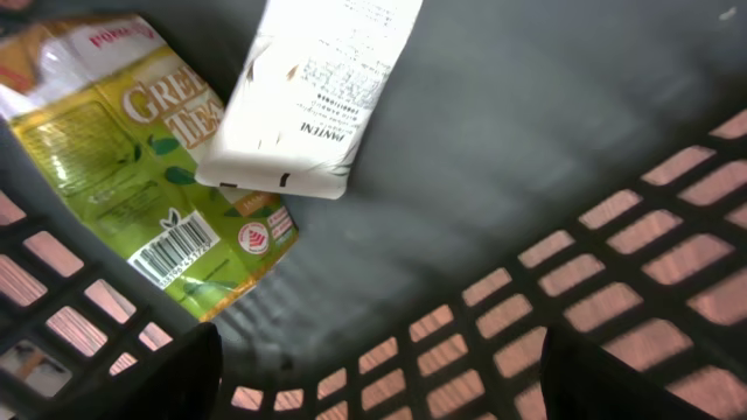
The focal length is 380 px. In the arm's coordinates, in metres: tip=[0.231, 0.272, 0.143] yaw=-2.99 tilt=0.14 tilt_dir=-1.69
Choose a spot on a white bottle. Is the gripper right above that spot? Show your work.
White bottle: pixel (328, 46)
Going straight down, the gripper lands at: (365, 202)
Offset right in the image ≈ -0.015 m
Offset up in the image ≈ 0.076 m
Image right, in the arm's axes = (cos(yaw), sin(yaw)) = (cos(-2.99), sin(-2.99)) = (-0.989, -0.151)
Image up, in the arm's axes = (-sin(yaw), cos(yaw)) = (0.151, -0.989)
Move = offset right × image right + offset up × image up = -0.015 × (-0.989, -0.151) + 0.076 × (0.151, -0.989) = (0.026, -0.073) m
Goal = tip + move = (0.231, 0.272) + (0.026, -0.073) = (0.257, 0.199) m
Length of the move = √(0.026² + (-0.073)²) = 0.077 m
Lined up (within 0.02 m)? 0.077 ≥ 0.02, so no
